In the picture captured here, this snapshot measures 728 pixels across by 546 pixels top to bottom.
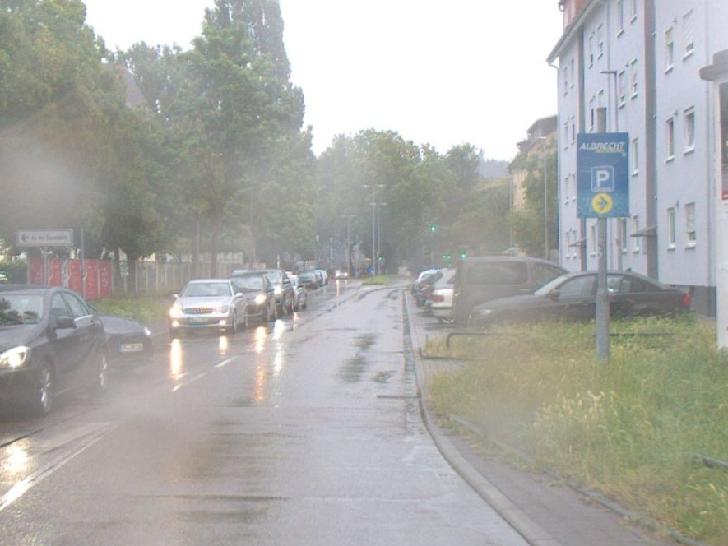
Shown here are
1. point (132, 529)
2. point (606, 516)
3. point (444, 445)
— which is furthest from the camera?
point (444, 445)

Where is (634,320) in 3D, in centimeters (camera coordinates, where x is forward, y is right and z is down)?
(2641, 521, 87)

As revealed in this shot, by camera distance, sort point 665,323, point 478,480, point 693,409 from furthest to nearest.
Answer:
point 665,323
point 693,409
point 478,480

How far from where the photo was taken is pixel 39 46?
4143cm

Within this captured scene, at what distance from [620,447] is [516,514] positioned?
1.33 meters

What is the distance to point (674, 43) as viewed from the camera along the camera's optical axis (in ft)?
143

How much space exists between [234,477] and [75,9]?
155 feet

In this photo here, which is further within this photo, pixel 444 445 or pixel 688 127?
pixel 688 127

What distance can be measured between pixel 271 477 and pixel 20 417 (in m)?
4.67

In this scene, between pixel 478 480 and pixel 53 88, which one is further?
pixel 53 88

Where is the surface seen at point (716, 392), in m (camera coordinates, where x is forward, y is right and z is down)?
(11.65, 2.98, 0.96)

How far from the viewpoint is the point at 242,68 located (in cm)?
5625

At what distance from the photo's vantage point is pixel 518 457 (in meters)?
11.0

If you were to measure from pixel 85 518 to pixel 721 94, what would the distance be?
1194cm

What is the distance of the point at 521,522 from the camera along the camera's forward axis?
8478 millimetres

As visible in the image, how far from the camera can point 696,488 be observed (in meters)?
8.49

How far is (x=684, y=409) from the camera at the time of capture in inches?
442

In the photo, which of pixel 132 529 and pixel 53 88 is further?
pixel 53 88

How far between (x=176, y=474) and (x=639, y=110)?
137ft

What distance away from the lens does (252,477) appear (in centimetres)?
1038

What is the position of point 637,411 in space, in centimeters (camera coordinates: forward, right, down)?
(1052, 209, 102)

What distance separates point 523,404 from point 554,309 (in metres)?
14.7

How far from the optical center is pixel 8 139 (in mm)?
32972
